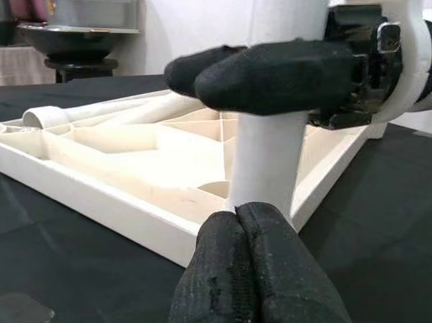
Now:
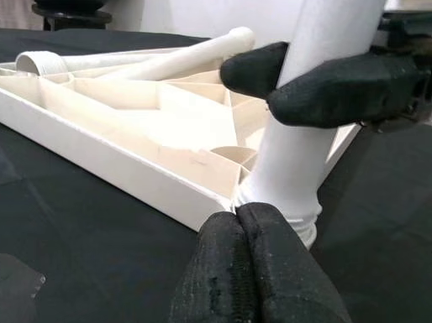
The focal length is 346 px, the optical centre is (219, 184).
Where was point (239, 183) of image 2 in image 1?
hidden
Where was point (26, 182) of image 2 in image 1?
[34, 226]
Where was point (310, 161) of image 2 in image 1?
moved
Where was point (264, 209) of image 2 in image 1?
on the gripper
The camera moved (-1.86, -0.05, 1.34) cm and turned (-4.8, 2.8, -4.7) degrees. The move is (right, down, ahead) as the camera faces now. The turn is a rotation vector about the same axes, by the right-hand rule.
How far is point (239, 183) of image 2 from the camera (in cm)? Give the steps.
Match in image 1: hidden, so can't triangulate
Depth ≈ 22.1 cm
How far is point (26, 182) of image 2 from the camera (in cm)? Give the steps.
Match in image 1: (34, 226)
Lens distortion: small
Without the rotation = (34, 226) rotated by (4.8, -2.8, 4.7) degrees = (11, 181)
Parallax in x = 11 - 26 = -15 px
Pixels from centre = 11 - 219 = -208 px
Depth = (focal length · move right - pixels from centre · move ahead) / parallax = (346 · (-1.86) - (-208) · 1.34) / (-15) = (-643.56 - (-278.72)) / (-15) = -364.84 / (-15) = 24.3 cm
